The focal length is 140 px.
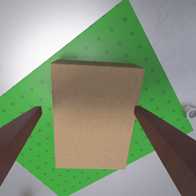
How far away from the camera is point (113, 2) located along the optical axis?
0.163 meters

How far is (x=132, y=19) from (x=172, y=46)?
65 millimetres

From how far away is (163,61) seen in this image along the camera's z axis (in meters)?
0.193

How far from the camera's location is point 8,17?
159mm

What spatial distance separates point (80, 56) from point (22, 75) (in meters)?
0.084

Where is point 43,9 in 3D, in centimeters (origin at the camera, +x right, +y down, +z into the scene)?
(-6.5, -10.5, 15.9)

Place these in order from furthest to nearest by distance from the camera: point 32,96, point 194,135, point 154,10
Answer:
1. point 194,135
2. point 32,96
3. point 154,10

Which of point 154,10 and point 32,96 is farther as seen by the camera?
point 32,96

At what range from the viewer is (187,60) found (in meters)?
0.195

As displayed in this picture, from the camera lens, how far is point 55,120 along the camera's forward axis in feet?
0.540

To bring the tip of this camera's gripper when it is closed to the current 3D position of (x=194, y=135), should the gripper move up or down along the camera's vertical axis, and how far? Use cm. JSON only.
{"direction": "down", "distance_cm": 5.1}

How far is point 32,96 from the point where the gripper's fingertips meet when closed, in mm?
95

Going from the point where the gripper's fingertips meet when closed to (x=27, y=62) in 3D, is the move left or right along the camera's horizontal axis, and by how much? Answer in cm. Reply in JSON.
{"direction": "left", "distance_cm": 8.3}

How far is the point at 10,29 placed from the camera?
164mm

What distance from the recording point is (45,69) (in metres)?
0.183

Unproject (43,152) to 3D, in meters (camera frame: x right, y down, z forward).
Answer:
(-0.095, 0.095, 0.234)

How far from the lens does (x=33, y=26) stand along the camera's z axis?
0.540 feet

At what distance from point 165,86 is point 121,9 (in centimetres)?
12.0

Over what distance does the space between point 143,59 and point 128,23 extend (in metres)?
0.051

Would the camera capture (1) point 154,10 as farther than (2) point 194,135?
No

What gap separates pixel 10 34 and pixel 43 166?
0.219m

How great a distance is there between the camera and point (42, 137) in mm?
223

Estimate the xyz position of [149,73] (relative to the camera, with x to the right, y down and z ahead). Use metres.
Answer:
(0.072, -0.034, 0.197)

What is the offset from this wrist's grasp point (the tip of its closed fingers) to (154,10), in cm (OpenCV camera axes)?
(7.9, -11.9, 1.6)

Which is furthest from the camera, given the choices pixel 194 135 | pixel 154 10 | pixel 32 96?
pixel 194 135

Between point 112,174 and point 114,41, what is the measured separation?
0.770 ft
